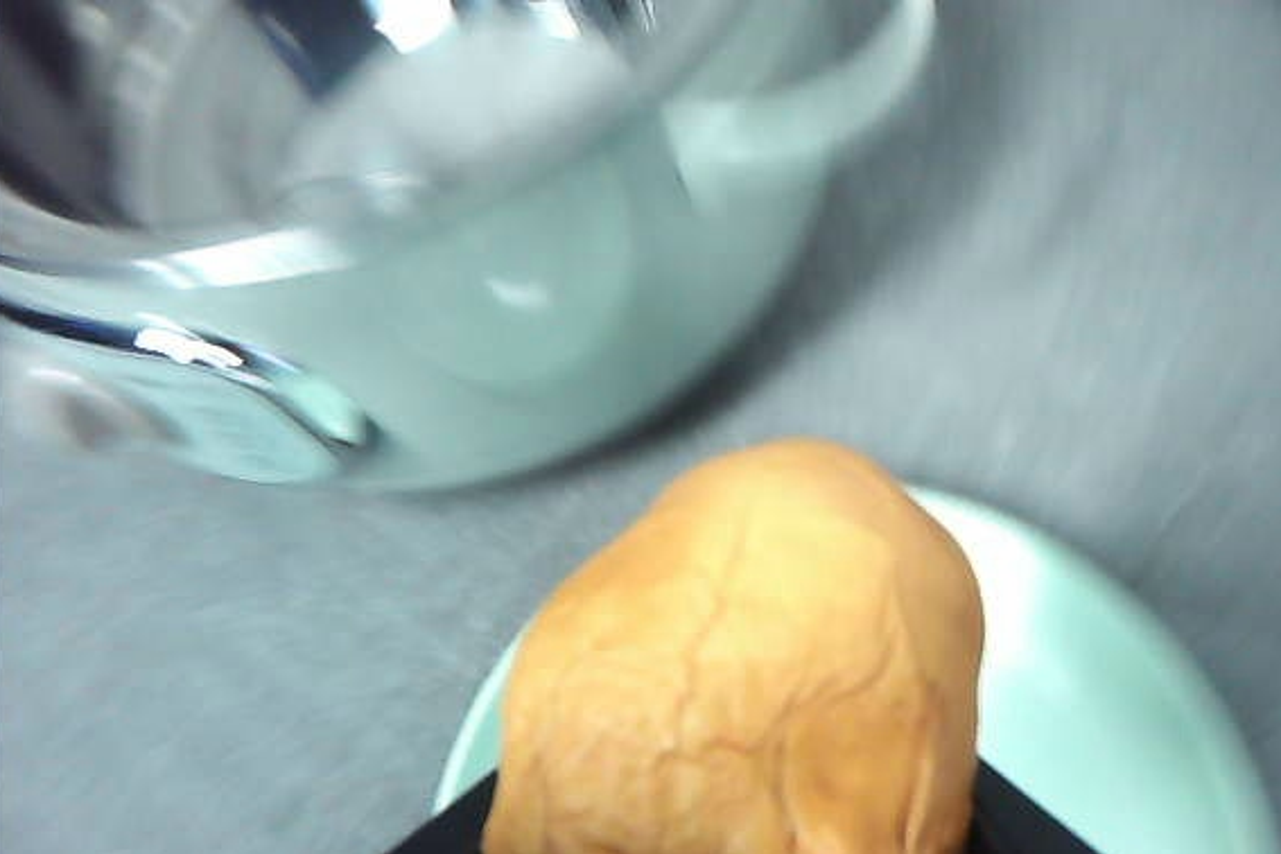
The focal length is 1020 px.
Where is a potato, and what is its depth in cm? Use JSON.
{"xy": [733, 814], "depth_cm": 8.6}
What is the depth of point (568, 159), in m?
0.20
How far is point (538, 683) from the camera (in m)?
0.10
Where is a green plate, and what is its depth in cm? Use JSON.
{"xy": [1103, 721], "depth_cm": 26.6}
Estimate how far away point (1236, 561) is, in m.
0.28
